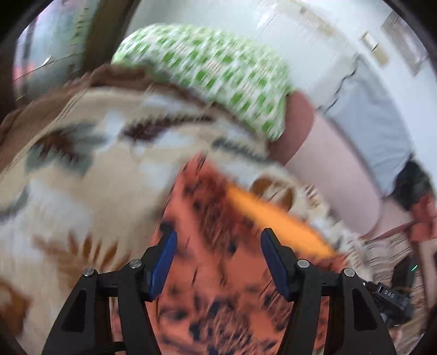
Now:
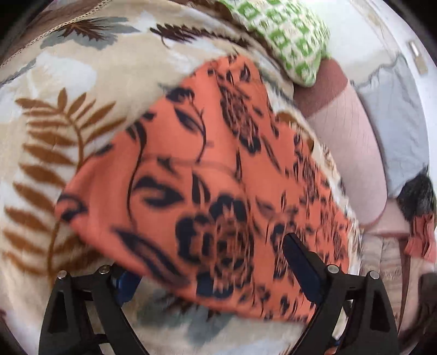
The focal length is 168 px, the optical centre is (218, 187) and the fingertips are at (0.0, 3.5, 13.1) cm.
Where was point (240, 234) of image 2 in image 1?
[235, 318]
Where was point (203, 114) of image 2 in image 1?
[188, 244]
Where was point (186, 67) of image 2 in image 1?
[161, 180]
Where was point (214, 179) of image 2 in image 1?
[207, 293]
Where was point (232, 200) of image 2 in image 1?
[222, 302]
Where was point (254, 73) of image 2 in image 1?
[220, 174]
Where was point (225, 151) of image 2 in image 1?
[209, 269]
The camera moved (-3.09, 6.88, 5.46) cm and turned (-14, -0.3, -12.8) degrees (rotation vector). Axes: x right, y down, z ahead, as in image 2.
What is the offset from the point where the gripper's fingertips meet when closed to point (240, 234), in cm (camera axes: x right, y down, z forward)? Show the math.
In image 1: (235, 318)
Lens distortion: too large to triangulate
Depth by eye ≈ 11.5 cm
Right of the camera = (x - centre x) · depth / focal length = (240 - 218) · 11.5 / 168 = 1.5 cm
Down from the camera = (y - centre y) · depth / focal length = (234 - 187) · 11.5 / 168 = 3.2 cm
Offset = (right, down, depth) - fingertips = (1.5, 3.2, 11.5) - (0.0, 3.5, 13.1) = (1.5, -0.3, -1.6) cm
Is that point where the fingertips would close? yes
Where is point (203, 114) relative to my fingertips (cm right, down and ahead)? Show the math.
In image 1: (188, 244)
Lens distortion: too large to triangulate
Depth by eye ≈ 12.5 cm
Right of the camera ≈ -1.2 cm
Down from the camera ≈ -5.9 cm
Offset = (right, down, depth) - fingertips = (-1.2, -5.9, 12.5) - (0.0, 3.5, 13.1) = (-1.2, -9.4, -0.6) cm
Is that point where the fingertips would close? no
